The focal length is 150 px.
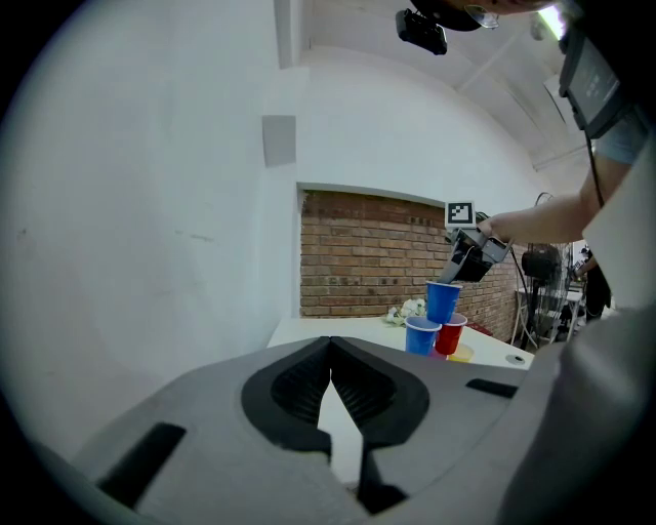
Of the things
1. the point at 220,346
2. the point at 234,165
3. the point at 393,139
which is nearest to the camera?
the point at 220,346

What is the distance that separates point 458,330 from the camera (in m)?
0.243

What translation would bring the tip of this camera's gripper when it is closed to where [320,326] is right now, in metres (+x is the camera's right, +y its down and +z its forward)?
(-0.042, 0.207, 0.488)

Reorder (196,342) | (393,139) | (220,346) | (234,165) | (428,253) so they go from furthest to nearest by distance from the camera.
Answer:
(428,253), (393,139), (234,165), (220,346), (196,342)

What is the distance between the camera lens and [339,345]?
9.4 centimetres

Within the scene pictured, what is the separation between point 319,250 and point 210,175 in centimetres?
65.5

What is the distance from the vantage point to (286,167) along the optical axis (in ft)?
2.168

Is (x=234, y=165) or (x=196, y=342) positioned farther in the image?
(x=234, y=165)

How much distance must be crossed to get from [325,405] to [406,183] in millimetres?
1020

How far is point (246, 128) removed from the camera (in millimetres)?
398

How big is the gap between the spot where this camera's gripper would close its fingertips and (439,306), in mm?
259

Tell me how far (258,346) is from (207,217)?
0.572m

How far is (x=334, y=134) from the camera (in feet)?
2.348

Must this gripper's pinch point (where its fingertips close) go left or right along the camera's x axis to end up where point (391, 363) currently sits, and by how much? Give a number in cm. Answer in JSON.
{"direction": "right", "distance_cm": 2.3}

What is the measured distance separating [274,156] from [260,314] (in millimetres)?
737

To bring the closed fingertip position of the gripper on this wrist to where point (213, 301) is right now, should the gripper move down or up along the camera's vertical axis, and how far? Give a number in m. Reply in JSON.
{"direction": "down", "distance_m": 0.044}

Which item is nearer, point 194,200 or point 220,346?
point 194,200

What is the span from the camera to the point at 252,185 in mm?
543

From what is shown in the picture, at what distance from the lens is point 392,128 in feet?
2.458

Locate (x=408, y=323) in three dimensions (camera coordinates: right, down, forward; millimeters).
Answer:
(160, 124, 280)

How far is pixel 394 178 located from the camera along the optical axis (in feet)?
2.532

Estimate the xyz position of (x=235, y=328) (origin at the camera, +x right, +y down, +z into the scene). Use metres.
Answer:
(-0.291, 0.208, 0.418)

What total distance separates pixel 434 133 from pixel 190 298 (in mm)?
1525

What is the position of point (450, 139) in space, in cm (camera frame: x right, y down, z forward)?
(92.1, -92.8, 80.4)

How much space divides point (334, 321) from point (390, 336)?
246mm

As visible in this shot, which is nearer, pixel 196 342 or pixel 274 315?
pixel 196 342

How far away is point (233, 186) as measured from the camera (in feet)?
1.298
